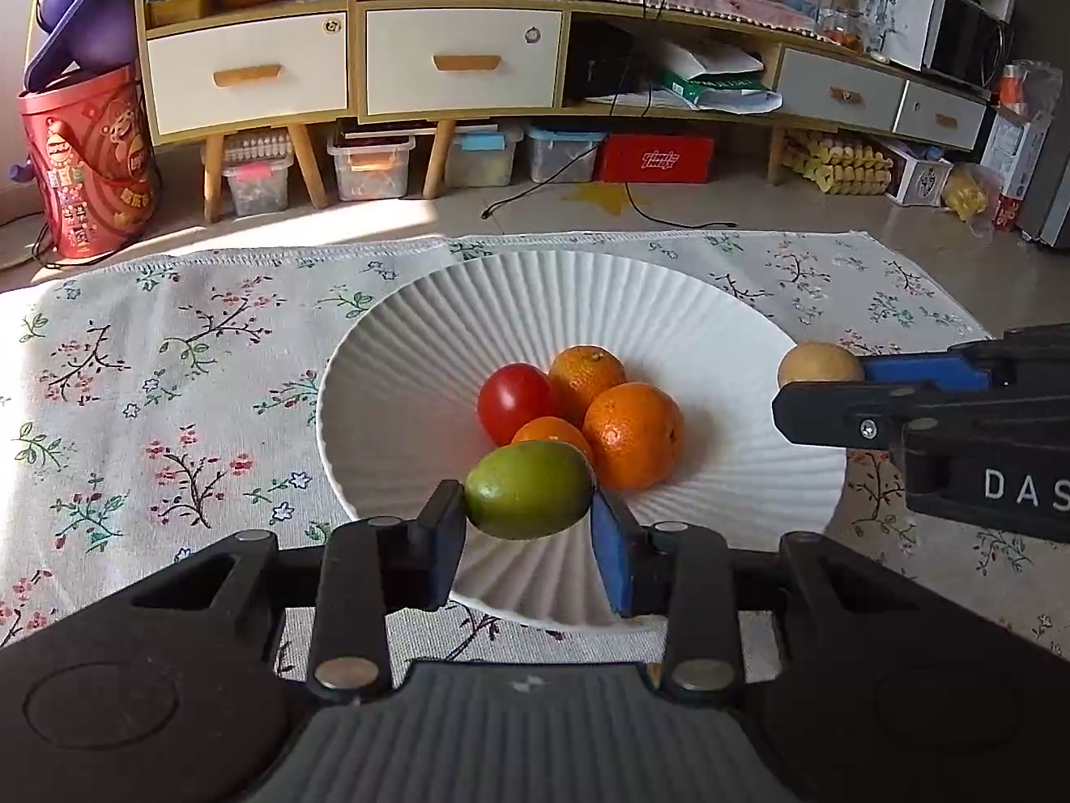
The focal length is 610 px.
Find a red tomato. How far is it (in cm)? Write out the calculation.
Position in the image: (515, 395)
Edges: (479, 421), (547, 379)
Size in the image = √((547 - 479)² + (421 - 379)²) = 80 px
Physical size ≈ 3.2 cm
Depth = focal length · physical size / size in the image = 610 · 3.2 / 80 = 24.4 cm
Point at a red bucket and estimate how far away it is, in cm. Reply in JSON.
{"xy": [88, 143], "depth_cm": 82.1}
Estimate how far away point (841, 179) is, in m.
1.42
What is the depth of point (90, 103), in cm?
78.4
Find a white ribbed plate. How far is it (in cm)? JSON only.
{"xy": [398, 428], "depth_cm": 22.7}
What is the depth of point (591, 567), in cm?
18.6
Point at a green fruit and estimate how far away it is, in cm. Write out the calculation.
Position in the image: (529, 490)
Edges: (526, 441), (531, 538)
Size in the image = √((531 - 526)² + (538 - 441)²) = 97 px
Physical size ≈ 2.4 cm
Depth = focal length · physical size / size in the image = 610 · 2.4 / 97 = 15.1 cm
